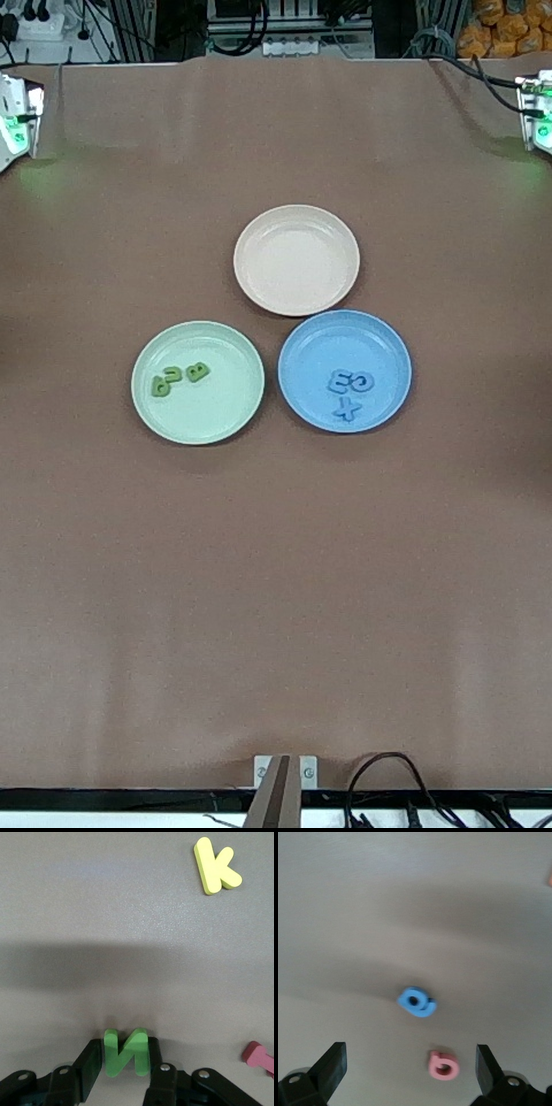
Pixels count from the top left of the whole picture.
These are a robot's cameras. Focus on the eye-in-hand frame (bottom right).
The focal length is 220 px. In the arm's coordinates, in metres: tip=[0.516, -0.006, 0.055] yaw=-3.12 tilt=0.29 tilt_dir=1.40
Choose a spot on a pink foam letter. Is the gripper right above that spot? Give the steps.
Pink foam letter: at (444, 1065)
Going straight down, the gripper lands at: (417, 1015)
Offset right in the image ≈ 0.027 m
Offset up in the image ≈ -0.070 m
Image right, in the arm's axes = (cos(yaw), sin(yaw)) = (cos(-3.12), sin(-3.12)) = (-1.000, -0.022)
Image up, in the arm's axes = (-sin(yaw), cos(yaw)) = (0.022, -1.000)
Move = offset right × image right + offset up × image up = 0.027 × (-1.000, -0.022) + (-0.070) × (0.022, -1.000) = (-0.029, 0.069) m
New position = tip + move = (0.516, -0.006) + (-0.029, 0.069) = (0.487, 0.063) m
Length of the move = √((-0.029)² + 0.069²) = 0.075 m
Lined up (within 0.02 m)? 0.075 ≥ 0.02, so no
